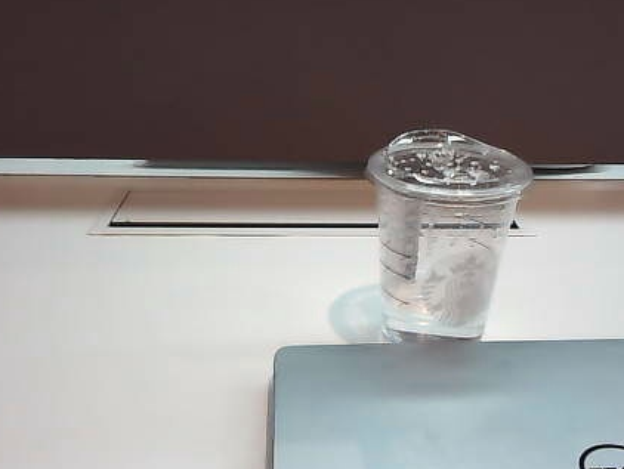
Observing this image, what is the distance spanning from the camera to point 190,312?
0.472m

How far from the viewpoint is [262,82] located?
682 millimetres

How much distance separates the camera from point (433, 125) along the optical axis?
27.74 inches

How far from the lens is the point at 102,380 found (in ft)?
1.306

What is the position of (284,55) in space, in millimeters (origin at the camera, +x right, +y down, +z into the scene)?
(-26, -174, 669)

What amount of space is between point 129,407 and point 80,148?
411 mm

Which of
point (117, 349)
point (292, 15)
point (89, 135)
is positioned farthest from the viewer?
point (89, 135)

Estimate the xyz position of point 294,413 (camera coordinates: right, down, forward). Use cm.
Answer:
(-0.9, 9.3, 34.3)

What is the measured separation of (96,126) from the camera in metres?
0.703

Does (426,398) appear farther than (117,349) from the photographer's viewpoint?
No

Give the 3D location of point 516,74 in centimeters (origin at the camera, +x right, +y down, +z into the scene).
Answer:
(20.6, -16.1, 67.9)

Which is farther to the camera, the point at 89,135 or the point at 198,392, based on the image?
the point at 89,135

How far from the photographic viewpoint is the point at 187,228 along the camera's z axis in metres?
0.609

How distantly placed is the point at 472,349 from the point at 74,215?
40.1 cm

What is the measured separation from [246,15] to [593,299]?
404 millimetres

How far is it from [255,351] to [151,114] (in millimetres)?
356

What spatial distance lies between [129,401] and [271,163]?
387mm

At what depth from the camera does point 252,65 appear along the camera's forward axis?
0.674 meters

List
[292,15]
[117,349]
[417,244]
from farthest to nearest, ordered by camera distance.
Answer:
[292,15], [117,349], [417,244]

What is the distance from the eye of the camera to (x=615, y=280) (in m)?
0.526

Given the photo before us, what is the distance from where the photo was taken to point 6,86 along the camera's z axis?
684mm

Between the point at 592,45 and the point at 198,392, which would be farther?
the point at 592,45

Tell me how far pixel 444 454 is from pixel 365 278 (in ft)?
0.732
